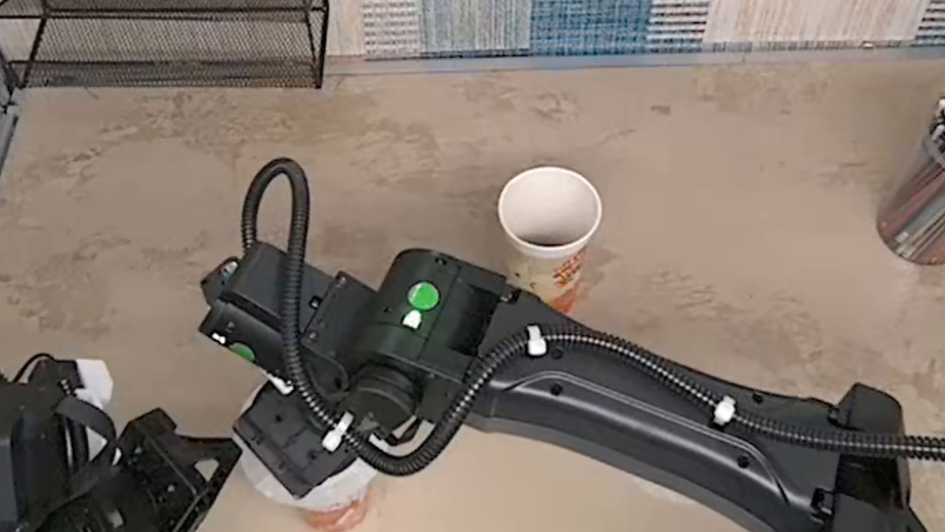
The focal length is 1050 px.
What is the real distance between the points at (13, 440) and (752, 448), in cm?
36.9
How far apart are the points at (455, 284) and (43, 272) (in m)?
0.675
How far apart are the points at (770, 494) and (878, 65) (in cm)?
88.6
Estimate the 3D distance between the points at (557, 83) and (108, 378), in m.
0.669
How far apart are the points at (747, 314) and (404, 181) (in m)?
0.381
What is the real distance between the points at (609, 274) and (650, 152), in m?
0.172
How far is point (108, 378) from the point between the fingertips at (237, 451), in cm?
10.4
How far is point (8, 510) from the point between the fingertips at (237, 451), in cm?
21.9
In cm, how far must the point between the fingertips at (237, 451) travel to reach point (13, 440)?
22.2
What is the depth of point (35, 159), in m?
1.149
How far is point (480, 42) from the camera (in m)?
1.254
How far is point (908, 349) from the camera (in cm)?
99.3
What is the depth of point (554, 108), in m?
1.193
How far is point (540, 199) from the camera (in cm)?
90.9
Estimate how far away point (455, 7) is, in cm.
121.7
